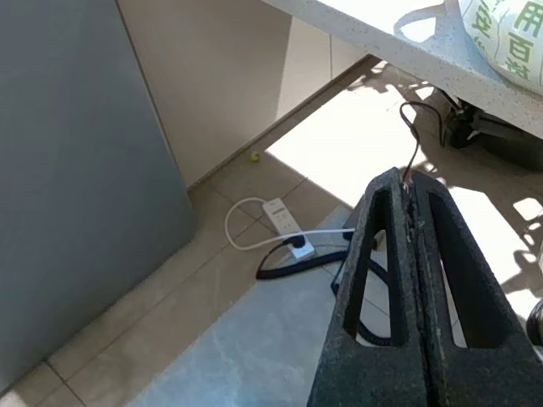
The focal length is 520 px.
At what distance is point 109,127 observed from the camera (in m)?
1.103

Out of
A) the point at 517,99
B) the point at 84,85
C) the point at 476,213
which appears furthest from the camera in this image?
the point at 476,213

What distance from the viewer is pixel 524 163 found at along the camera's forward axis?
1462mm

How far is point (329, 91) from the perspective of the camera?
1.805 metres

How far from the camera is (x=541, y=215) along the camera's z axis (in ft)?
4.499

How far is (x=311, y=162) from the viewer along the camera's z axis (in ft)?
5.325

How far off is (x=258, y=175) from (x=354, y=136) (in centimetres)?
33.8

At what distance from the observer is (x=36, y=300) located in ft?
3.954

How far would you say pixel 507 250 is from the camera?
1.314 m

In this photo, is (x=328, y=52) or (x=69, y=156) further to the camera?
(x=328, y=52)

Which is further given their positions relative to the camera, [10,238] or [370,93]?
[370,93]

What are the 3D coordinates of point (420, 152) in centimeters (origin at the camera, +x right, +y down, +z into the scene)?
(46.3, -15.7, 159.4)

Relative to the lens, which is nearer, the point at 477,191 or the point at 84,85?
the point at 84,85

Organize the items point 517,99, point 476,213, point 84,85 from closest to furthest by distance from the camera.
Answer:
1. point 517,99
2. point 84,85
3. point 476,213

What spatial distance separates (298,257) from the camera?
1377 mm

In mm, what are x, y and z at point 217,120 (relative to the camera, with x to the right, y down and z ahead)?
(-134, -216, 1439)

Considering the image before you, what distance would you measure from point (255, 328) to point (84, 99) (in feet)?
2.075

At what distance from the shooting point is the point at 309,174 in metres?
1.592

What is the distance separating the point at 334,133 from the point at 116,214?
2.468ft

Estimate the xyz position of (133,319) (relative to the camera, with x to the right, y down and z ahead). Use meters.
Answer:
(-0.327, 0.284, 1.369)

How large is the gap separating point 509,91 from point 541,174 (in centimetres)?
113.2

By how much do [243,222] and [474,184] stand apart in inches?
26.45

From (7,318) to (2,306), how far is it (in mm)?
40
